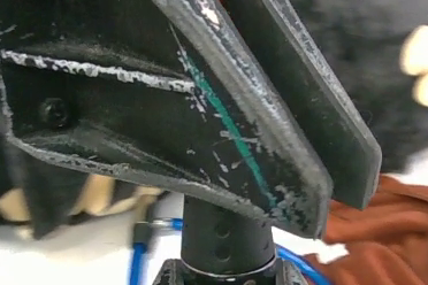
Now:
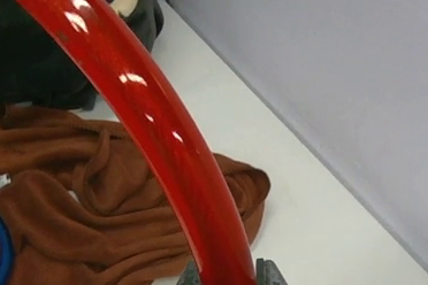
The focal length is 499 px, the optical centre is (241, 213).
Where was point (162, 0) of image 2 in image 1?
out of view
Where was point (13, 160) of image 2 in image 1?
[343, 229]
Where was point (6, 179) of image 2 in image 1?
[342, 250]
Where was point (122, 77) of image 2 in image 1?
moved
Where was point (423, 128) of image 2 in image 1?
out of view
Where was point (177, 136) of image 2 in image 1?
moved
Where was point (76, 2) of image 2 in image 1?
moved
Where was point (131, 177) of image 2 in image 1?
out of view
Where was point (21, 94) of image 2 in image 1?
hidden
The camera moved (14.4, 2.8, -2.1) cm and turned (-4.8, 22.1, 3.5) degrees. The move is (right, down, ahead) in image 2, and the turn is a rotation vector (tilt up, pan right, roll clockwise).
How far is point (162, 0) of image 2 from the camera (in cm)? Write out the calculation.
Same point in image 1: out of view, so can't triangulate
Depth: about 87.8 cm
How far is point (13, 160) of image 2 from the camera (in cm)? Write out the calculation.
Same point in image 1: (343, 229)
Lens distortion: small
Corrected for the turn = (343, 229) rotated by (4.8, -22.1, -3.5) degrees = (148, 186)
Disparity in x = 148 - 13 = 135 px
Pixels from centre = 148 - 241 = -93 px
Depth = (focal length * move right - pixels from centre * move ahead) / disparity = (499 * 14.4 - (-93) * (-2.1)) / 135 = (7185.6 - 195.3) / 135 = 6990.3 / 135 = 51.8 cm
